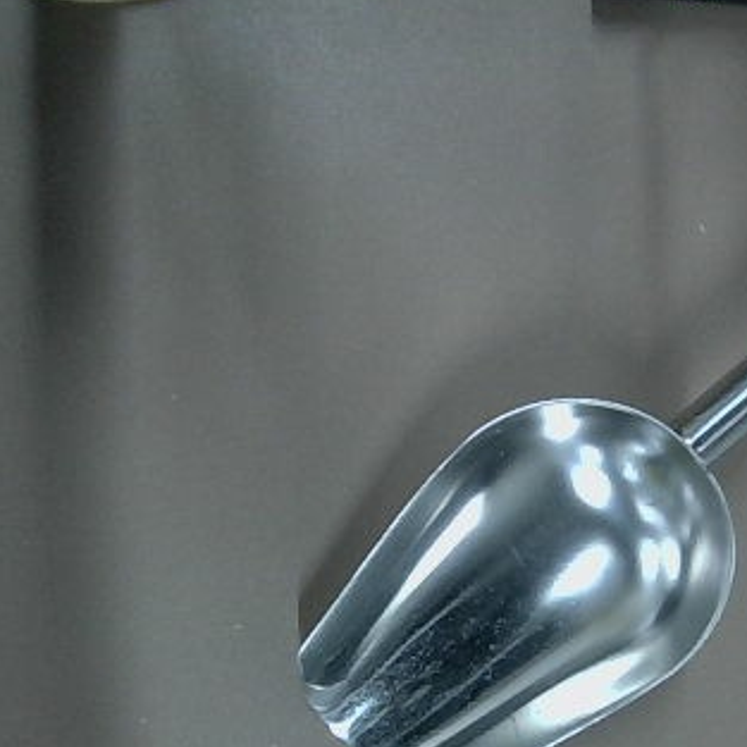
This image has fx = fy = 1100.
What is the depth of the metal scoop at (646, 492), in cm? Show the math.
Physical size ≈ 7.5 cm
Endpoints: (555, 401), (731, 577)
Size in pixels = √((731 − 555)² + (577 − 401)²) = 249 px
Distance = focal length × physical size ÷ size in pixels = 1100 × 7.5 ÷ 249 = 33.1 cm
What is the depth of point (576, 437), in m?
0.34
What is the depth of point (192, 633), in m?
0.36
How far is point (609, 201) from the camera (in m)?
0.36
